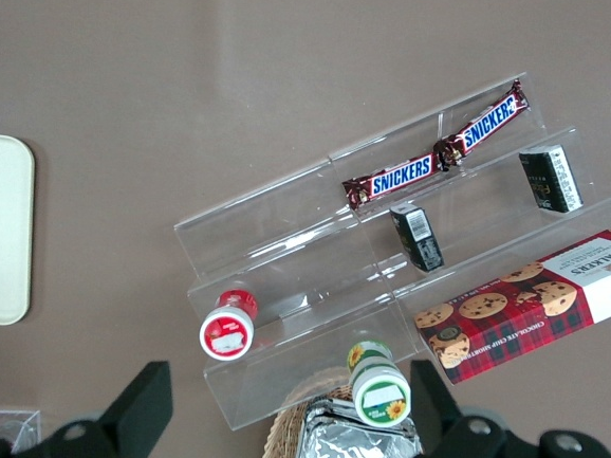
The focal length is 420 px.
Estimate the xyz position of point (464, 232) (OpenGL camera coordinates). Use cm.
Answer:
(22.7, -0.5, -59.2)

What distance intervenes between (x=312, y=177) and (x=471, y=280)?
0.246 metres

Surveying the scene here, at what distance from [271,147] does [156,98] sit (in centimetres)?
16.0

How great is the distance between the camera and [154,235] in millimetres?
581

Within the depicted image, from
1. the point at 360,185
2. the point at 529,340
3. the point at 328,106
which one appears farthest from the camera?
the point at 328,106

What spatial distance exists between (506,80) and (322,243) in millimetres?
335

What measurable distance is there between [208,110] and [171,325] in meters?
0.301

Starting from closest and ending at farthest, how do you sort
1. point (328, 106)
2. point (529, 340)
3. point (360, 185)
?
point (529, 340) < point (360, 185) < point (328, 106)

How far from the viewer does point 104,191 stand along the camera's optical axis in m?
0.571

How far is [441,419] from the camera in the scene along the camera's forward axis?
0.351 ft

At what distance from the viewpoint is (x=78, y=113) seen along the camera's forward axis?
21.92 inches

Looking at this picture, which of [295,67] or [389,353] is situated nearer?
[389,353]

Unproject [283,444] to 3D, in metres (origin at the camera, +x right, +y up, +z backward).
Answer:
(-0.029, -0.292, -0.578)

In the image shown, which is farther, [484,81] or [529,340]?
[484,81]

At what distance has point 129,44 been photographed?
54.5 centimetres

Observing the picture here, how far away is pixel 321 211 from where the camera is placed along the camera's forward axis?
57.9cm

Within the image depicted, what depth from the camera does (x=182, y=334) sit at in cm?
60.5

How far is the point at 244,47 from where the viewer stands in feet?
1.798

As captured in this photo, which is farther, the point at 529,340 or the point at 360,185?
the point at 360,185

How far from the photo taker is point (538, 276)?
1.303ft

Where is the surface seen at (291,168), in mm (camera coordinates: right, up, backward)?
(-19, 82, -571)

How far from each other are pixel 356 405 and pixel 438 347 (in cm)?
9.0

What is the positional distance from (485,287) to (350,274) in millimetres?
208
